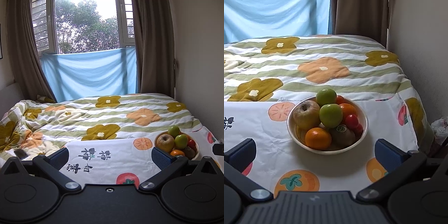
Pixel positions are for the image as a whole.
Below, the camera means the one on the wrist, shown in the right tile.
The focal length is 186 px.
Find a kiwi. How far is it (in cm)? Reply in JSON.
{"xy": [343, 134], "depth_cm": 41.2}
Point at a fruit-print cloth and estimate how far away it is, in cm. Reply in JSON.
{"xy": [262, 127], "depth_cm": 49.2}
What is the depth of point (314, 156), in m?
0.415
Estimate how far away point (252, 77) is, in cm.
105.4
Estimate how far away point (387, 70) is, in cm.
99.9
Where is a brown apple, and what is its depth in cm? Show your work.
Location: (306, 115)
Edge pixels: (293, 120), (319, 110)
Size in pixels = √((319 − 293)² + (120 − 110)²) = 28 px
Real size ≈ 6.8 cm
Distance = focal length × real size ÷ size in pixels = 186 × 6.8 ÷ 28 = 45.2 cm
